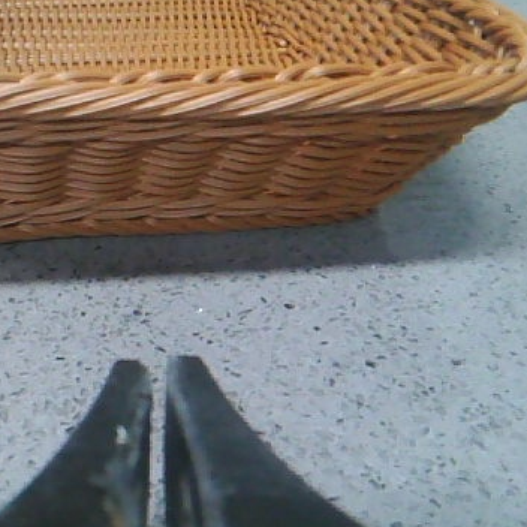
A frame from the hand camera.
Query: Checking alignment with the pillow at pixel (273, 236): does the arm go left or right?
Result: Not in this picture.
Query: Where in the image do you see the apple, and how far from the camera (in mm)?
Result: Not visible.
